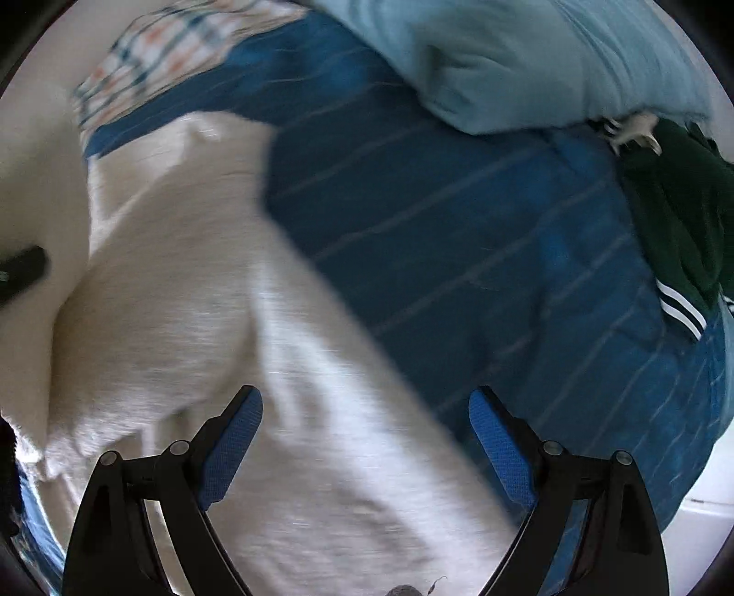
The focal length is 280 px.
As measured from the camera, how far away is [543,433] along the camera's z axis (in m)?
0.159

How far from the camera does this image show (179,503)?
0.144 ft

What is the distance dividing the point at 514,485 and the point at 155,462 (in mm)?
107

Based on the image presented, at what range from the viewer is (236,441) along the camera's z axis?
0.267ft

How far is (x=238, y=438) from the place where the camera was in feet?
0.273

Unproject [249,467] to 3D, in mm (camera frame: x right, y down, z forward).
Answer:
(-67, 91, 135)

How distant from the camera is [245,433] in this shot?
3.48 inches

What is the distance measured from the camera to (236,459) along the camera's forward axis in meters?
0.079

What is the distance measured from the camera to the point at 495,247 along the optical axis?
18.3 centimetres

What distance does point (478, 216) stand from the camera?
0.186 meters

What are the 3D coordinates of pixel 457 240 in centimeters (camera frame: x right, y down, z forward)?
(6.2, -4.7, 18.2)

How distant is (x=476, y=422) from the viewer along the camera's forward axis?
0.311ft

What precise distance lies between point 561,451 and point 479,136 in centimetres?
25.1

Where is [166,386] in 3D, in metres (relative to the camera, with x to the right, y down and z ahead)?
(-0.123, 0.047, 0.138)
